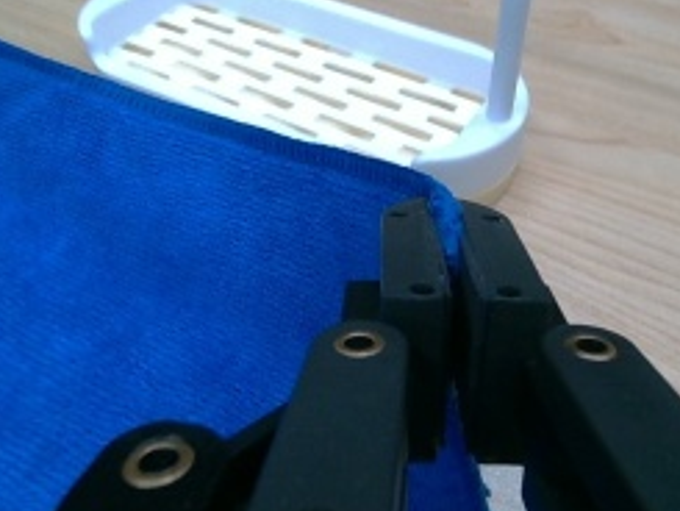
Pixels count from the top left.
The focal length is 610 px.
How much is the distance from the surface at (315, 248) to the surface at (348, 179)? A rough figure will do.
0.02 metres.
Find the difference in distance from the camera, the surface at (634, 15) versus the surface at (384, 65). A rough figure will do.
0.04 metres.
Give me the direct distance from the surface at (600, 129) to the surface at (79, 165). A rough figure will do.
0.17 metres.
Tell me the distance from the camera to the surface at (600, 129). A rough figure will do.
0.20 metres.
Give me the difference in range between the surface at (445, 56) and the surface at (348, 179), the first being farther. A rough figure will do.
0.07 metres.
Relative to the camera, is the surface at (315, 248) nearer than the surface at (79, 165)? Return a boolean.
True
